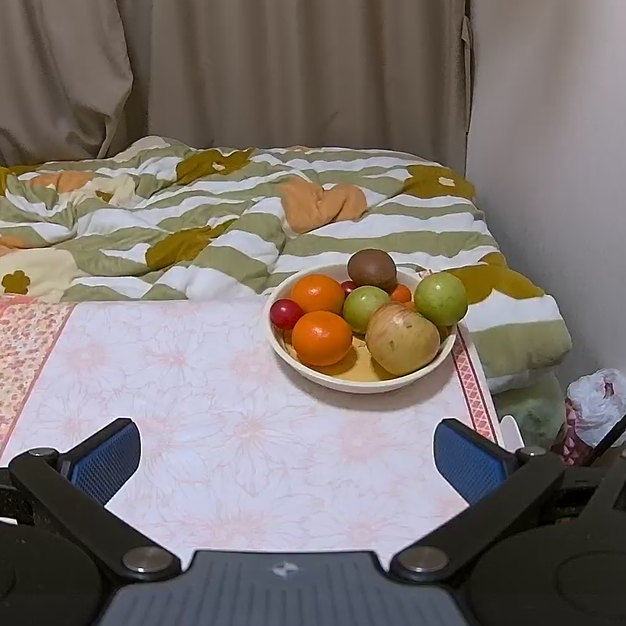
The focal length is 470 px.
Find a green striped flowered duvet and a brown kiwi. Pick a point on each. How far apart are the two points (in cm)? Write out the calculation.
Green striped flowered duvet: at (151, 228), depth: about 106.5 cm
Brown kiwi: at (372, 268), depth: about 51.1 cm
Difference in the image plane: about 43.2 cm
Depth difference = 106.5 - 51.1 = 55.4 cm
Distance = sqrt(difference in the image plane^2 + depth difference^2) = sqrt(43.2^2 + 55.4^2) = 70.3 cm
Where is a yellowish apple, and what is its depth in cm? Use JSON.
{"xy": [401, 340], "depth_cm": 41.1}
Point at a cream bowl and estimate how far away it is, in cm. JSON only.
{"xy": [403, 379], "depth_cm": 41.3}
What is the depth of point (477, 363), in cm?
45.7
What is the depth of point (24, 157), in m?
1.45
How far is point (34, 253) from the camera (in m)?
0.95
